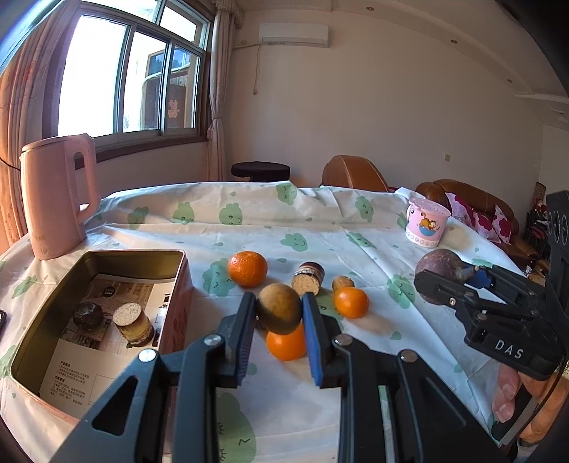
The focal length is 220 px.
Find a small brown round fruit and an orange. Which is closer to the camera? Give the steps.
Small brown round fruit: pixel (279, 312), depth ≈ 10.8 cm
Orange: pixel (248, 266), depth ≈ 23.8 cm
Depths: 10.8 < 23.8
Closer to the camera: small brown round fruit
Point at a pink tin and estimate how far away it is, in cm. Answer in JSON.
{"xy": [427, 217], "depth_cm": 36.1}
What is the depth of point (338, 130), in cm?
216.6
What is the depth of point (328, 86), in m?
1.931
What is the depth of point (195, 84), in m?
1.678
